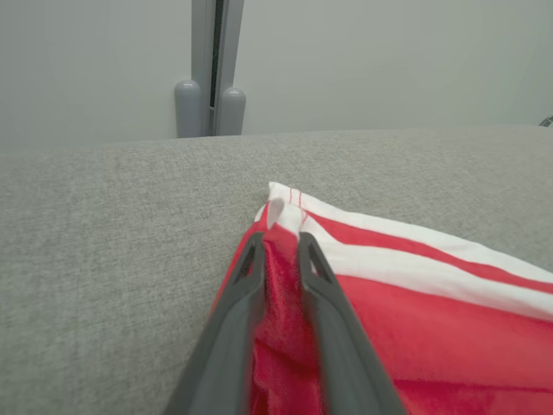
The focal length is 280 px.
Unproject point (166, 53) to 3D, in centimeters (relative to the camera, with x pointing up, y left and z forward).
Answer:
(21.2, 15.2, 40.1)

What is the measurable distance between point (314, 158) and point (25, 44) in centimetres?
38.0

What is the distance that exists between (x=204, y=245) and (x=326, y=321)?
0.241 ft

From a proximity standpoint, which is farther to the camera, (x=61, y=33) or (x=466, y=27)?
(x=466, y=27)

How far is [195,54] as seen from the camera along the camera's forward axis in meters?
0.416

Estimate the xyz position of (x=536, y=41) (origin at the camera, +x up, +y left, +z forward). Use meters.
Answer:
(0.384, -0.597, 0.612)

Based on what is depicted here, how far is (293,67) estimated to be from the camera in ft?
1.530

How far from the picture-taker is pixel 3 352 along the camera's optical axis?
0.276 ft

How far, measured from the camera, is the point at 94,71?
384 mm

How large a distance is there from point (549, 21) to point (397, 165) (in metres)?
0.728

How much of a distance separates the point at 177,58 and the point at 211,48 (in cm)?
4.9

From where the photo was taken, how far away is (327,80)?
511 mm

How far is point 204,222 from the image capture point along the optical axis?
0.135 m

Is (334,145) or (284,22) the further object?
(284,22)

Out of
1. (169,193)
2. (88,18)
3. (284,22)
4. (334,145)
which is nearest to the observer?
(169,193)

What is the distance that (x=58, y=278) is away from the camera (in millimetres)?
104

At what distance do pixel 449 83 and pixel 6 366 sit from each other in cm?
79.8

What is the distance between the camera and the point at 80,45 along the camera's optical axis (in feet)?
1.167

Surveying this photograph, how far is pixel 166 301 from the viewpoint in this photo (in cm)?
10.5

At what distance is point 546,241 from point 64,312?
0.277 meters

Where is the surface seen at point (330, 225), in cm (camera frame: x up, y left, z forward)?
(-0.9, -2.6, 13.5)

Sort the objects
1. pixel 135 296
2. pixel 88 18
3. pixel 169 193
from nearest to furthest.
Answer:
pixel 135 296
pixel 169 193
pixel 88 18
